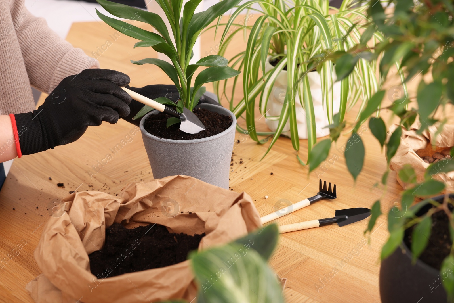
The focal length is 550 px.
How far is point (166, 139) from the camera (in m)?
0.818
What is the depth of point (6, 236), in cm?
82.4
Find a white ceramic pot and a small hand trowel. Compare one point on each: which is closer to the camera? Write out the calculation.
White ceramic pot: pixel (300, 111), depth: about 106.0 cm
Small hand trowel: pixel (337, 219), depth: about 82.9 cm
Depths: 82.9 < 106.0
Closer to the camera: small hand trowel
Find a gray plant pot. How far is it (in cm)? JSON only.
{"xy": [192, 153], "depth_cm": 82.5}
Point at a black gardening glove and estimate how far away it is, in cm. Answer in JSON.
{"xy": [74, 109], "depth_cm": 82.3}
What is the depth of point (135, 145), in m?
1.087
